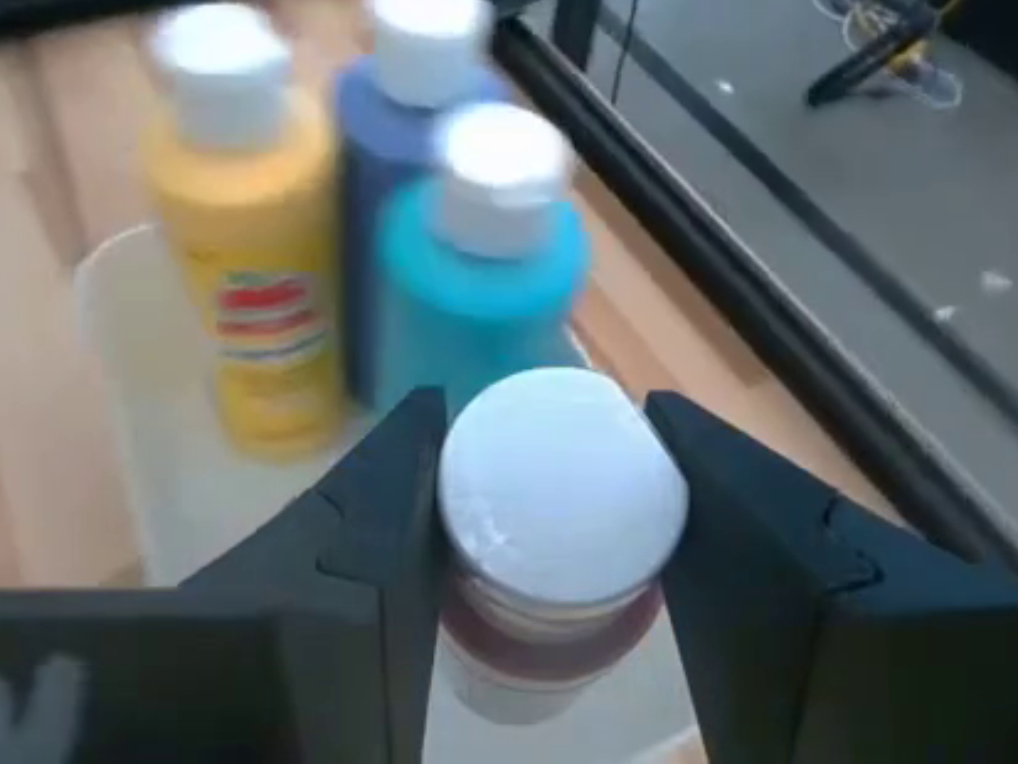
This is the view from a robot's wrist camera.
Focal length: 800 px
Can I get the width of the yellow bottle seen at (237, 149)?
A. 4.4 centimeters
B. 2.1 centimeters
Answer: A.
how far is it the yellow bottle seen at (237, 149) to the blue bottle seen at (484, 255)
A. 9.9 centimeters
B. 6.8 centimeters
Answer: B.
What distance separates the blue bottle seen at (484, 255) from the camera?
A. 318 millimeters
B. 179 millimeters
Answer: B.
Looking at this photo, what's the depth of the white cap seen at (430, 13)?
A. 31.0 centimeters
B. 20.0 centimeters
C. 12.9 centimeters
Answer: B.
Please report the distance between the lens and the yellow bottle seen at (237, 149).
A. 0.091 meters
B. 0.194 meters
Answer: B.
